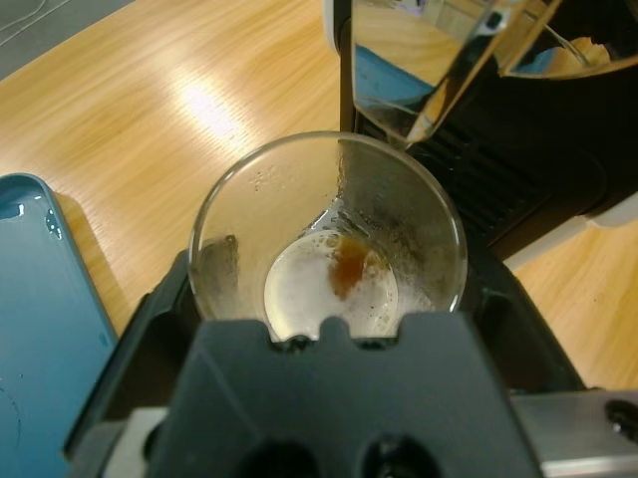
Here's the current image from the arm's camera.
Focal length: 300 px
### I'm trying to figure out if the spot at (162, 354) or the spot at (47, 71) is closer to the camera. Which?
A) the spot at (47, 71)
B) the spot at (162, 354)
B

### I'm trying to figure out if the spot at (109, 351) or the spot at (41, 27) is closer to the camera. Which?
A) the spot at (109, 351)
B) the spot at (41, 27)
A

### I'm trying to figure out if the spot at (19, 102) or the spot at (515, 333) is closer to the camera. Which?
A) the spot at (19, 102)
B) the spot at (515, 333)
B

### Give me the range from the camera to the spot at (134, 105).
A) 48.7 cm
B) 11.8 cm
C) 24.0 cm
D) 99.1 cm
C

### Can you measure the spot at (134, 105) to the spot at (19, 102)?
A) 17.2 cm
B) 10.9 cm
B

